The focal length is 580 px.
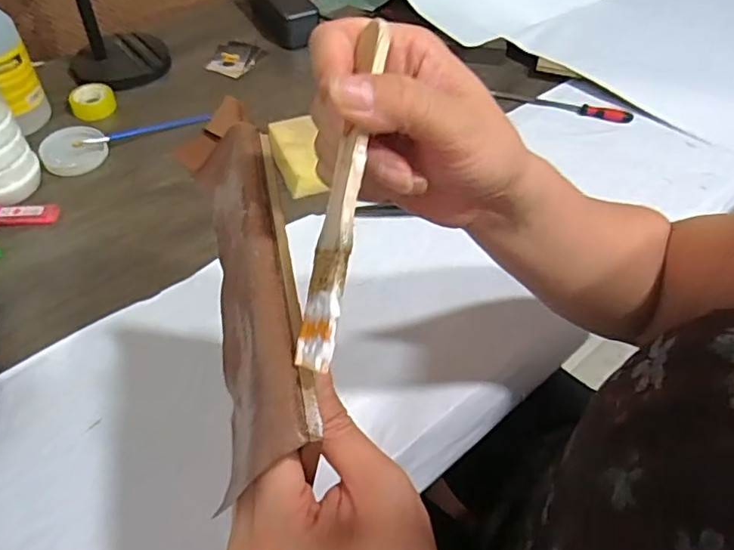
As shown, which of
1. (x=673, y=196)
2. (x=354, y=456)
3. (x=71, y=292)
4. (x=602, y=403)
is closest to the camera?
(x=354, y=456)

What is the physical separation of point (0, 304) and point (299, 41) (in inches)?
19.96

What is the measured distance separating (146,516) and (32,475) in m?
0.09

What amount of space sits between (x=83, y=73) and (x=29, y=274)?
1.032 ft

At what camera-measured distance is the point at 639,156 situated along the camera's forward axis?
0.69 m

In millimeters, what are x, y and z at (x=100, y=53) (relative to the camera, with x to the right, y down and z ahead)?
(-343, -285, 718)

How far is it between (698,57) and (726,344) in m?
0.69

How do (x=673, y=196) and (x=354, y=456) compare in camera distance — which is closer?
(x=354, y=456)

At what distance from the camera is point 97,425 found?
1.463ft

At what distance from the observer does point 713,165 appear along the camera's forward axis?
0.68m

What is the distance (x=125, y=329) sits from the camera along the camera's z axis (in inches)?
19.41

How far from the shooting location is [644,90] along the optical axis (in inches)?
29.28

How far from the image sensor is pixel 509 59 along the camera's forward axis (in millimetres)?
793

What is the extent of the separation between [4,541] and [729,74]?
948mm

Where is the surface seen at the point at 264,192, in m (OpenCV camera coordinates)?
(-0.052, -0.041, 0.283)

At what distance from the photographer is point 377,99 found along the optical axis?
0.698 feet

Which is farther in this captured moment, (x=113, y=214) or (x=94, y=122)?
(x=94, y=122)

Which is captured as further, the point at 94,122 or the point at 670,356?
the point at 94,122

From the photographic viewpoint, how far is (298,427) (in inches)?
8.29

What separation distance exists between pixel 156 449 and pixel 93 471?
0.05 m

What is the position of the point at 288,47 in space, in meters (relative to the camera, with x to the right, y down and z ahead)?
(-0.111, -0.318, 0.793)

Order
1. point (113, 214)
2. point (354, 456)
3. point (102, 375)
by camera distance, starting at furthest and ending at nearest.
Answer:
1. point (113, 214)
2. point (102, 375)
3. point (354, 456)

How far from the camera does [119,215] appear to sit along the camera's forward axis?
591 mm
